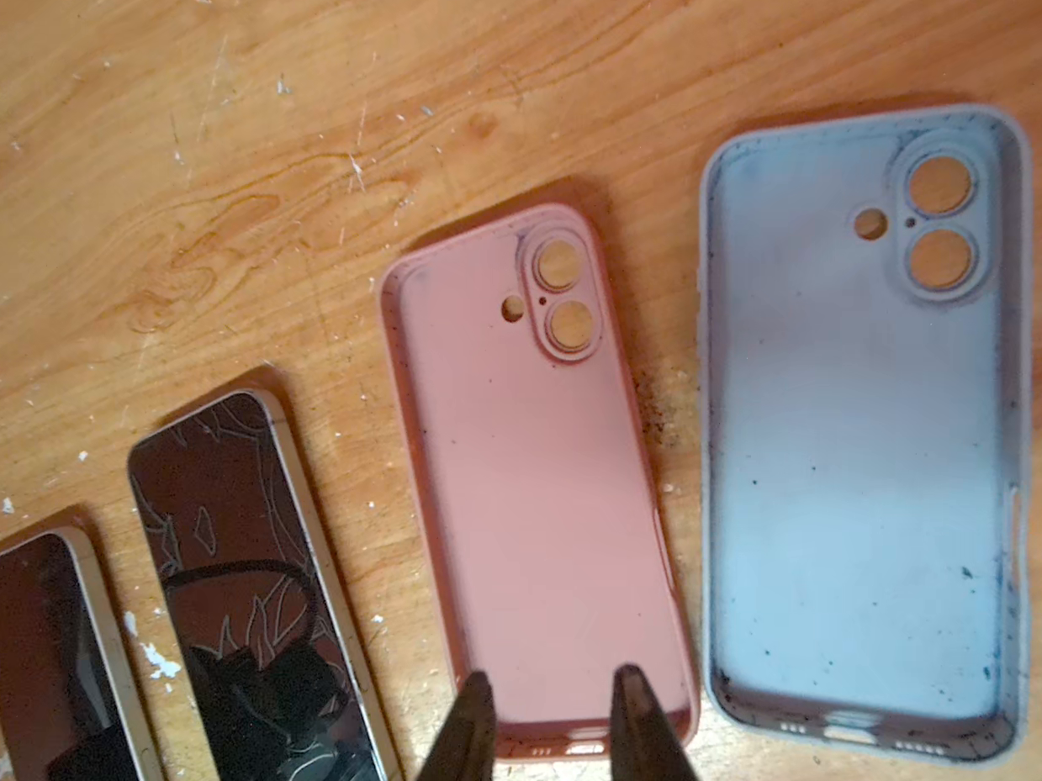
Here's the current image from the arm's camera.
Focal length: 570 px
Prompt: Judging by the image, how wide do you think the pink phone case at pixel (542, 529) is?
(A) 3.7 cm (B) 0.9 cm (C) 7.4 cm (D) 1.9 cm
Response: C

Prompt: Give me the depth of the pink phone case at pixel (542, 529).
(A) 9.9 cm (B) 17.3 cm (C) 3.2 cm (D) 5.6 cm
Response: B

